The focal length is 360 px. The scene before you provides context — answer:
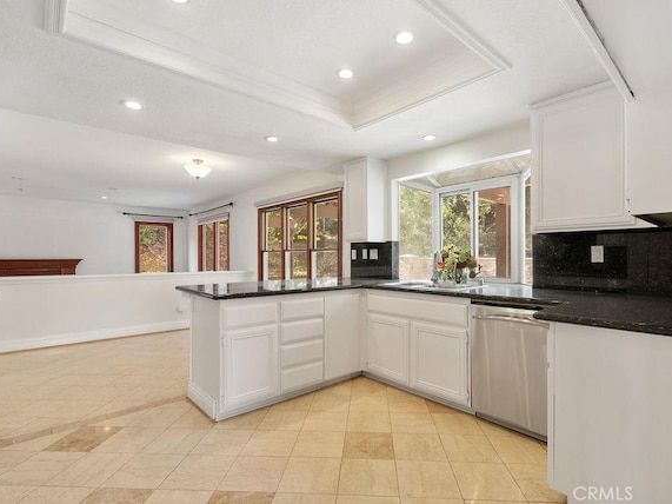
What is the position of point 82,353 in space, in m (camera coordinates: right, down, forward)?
(-2.88, 1.16, 4.25)

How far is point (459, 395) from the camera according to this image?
8.15 ft

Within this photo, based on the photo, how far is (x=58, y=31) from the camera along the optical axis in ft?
5.56

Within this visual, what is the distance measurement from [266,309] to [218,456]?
0.97 metres

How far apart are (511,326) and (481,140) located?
1628 mm

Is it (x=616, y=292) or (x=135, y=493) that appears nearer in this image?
(x=135, y=493)

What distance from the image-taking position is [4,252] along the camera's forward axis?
7037 millimetres

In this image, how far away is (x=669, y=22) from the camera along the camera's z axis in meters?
1.10

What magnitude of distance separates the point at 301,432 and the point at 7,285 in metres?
4.22

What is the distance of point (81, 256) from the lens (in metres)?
7.80

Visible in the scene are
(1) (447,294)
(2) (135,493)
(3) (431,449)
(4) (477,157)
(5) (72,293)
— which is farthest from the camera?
(5) (72,293)

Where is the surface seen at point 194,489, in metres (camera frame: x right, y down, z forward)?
(-0.67, 1.12, 1.74)

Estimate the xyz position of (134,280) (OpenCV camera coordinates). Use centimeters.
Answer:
(-285, 41, 527)

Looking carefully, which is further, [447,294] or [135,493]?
[447,294]

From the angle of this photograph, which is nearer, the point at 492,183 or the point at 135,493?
the point at 135,493

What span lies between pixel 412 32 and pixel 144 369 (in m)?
3.70

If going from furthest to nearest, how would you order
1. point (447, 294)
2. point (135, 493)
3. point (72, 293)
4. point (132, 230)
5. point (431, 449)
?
point (132, 230), point (72, 293), point (447, 294), point (431, 449), point (135, 493)

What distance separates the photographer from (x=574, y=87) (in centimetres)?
216

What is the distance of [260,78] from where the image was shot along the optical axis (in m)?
2.35

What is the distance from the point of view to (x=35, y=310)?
452cm

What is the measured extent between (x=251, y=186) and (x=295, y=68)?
4147 mm

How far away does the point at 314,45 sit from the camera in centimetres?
207

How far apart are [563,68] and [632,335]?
1.49m
